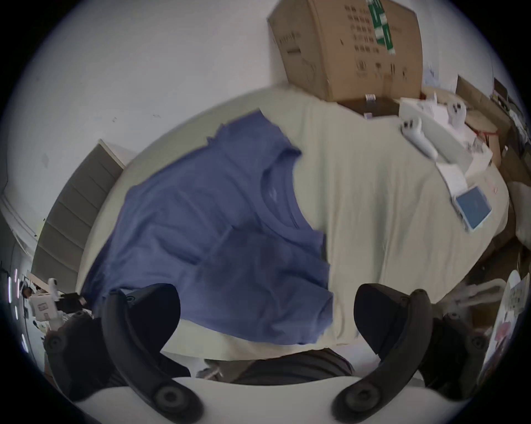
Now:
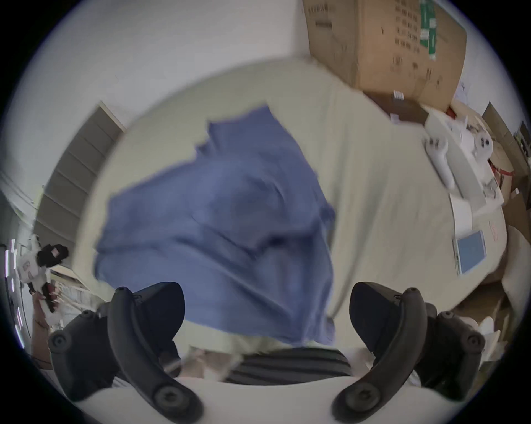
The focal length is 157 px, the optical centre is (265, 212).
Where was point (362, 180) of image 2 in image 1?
[345, 170]
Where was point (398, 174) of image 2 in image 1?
[378, 159]
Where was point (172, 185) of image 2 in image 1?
[174, 205]
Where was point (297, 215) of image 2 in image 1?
[287, 210]
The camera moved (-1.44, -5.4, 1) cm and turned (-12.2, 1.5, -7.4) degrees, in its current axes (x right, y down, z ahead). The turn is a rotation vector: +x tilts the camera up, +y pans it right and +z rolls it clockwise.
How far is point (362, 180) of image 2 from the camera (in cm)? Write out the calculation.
Same point in image 1: (345, 170)
Lens distortion: too large to triangulate
Depth ≈ 22.5 cm
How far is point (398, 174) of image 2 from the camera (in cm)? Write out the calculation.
Same point in image 1: (378, 159)
Lens distortion: too large to triangulate
Depth ≈ 21.5 cm
